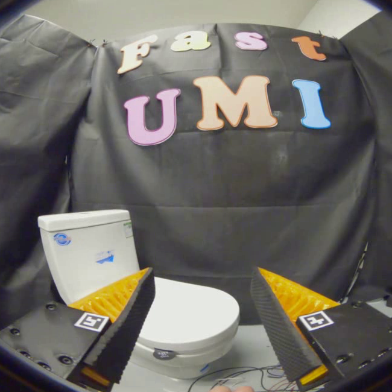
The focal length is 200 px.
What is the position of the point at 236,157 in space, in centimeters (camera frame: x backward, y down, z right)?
(-80.9, -18.6, 16.8)

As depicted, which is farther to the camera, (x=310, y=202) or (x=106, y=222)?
(x=310, y=202)

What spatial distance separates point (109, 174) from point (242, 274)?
84.0 centimetres

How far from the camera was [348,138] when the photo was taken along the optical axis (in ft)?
2.304

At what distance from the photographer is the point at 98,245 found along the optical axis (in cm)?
58.0

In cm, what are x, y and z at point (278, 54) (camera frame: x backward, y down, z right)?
(-71.7, -87.3, 42.2)

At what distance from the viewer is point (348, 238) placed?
73.5 cm

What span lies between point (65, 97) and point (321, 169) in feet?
4.451

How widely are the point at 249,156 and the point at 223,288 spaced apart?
69.5 centimetres

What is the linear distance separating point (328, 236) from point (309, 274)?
22.5cm

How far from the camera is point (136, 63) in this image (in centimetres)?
84.6

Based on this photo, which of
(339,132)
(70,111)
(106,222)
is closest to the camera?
(106,222)

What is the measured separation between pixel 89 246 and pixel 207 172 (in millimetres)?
570

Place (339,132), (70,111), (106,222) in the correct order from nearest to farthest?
(106,222)
(339,132)
(70,111)

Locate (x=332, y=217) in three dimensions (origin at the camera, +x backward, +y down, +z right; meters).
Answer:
(-0.758, 0.116, 0.634)

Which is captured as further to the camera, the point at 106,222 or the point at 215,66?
the point at 215,66

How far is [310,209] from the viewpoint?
0.782 m

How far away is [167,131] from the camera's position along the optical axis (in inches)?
33.46

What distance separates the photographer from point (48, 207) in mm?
737

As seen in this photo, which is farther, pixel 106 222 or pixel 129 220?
pixel 129 220

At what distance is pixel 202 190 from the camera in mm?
852

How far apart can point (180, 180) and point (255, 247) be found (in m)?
0.480

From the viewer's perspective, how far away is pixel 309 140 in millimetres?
743
